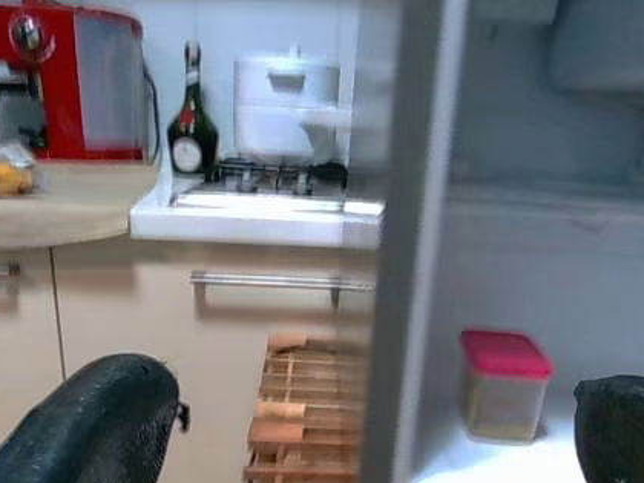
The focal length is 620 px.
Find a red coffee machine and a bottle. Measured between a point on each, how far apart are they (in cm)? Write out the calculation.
Red coffee machine: pixel (75, 55), depth ≈ 99.1 cm
Bottle: pixel (192, 135), depth ≈ 113.5 cm
Difference across the image ≈ 17.7 cm
Depth difference = 113.5 − 99.1 = 14.4 cm
Straight-line distance = √(difference across the image² + depth difference²) = √(17.7² + 14.4²) = 22.8 cm
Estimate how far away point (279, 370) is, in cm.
76.3
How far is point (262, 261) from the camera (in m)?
0.802
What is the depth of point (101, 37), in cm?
100.8
